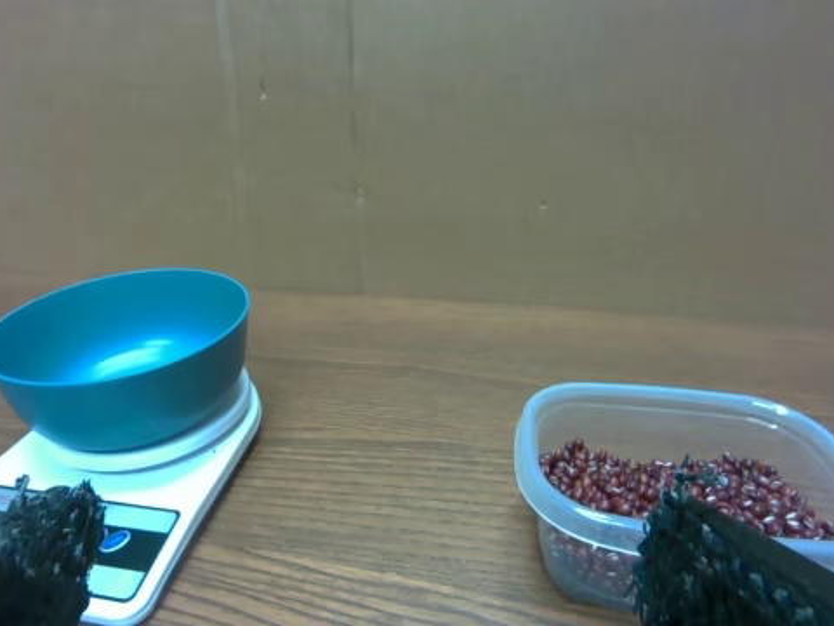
If a hand at the photo's centre reaches for the white scale located at (157, 484), does it go right or left?
left
If the photo were rotated a quarter turn counterclockwise, would the blue bowl located at (110, 359) end up nearer the bottom or top?
bottom
